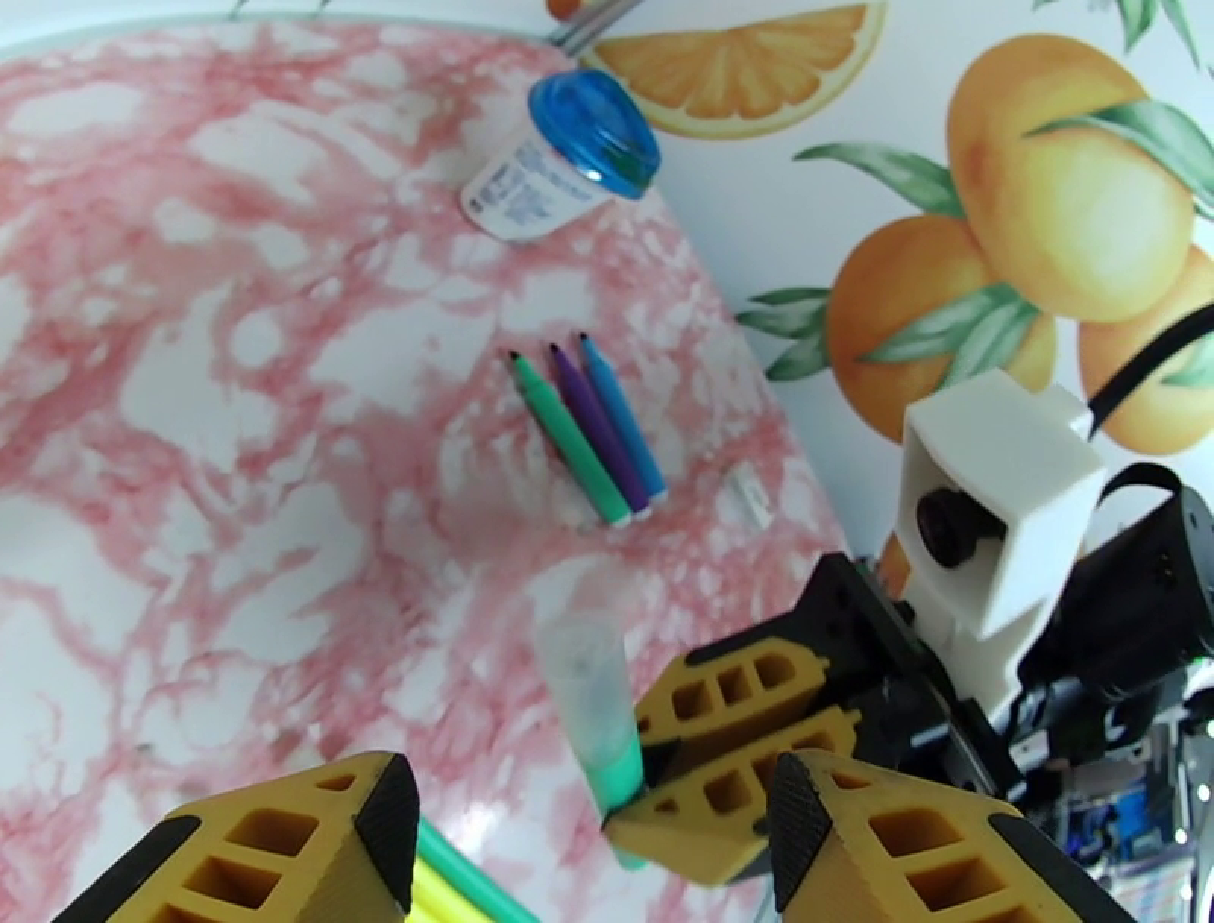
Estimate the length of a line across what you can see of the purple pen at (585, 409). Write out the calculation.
Actual size ≈ 12.1 cm
Endpoints: (549, 345), (645, 513)
Size in the image = √((645 - 549)² + (513 - 345)²) = 193 px
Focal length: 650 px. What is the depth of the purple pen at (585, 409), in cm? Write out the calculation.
Distance from the camera = focal length · actual size / size in the image = 650 · 12.1 / 193 = 40.8 cm
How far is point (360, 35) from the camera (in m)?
0.360
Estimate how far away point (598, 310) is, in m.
0.461
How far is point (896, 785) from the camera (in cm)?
7.2
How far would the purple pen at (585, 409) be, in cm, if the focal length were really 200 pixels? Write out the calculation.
Distance from the camera = focal length · actual size / size in the image = 200 · 12.1 / 193 = 12.5 cm
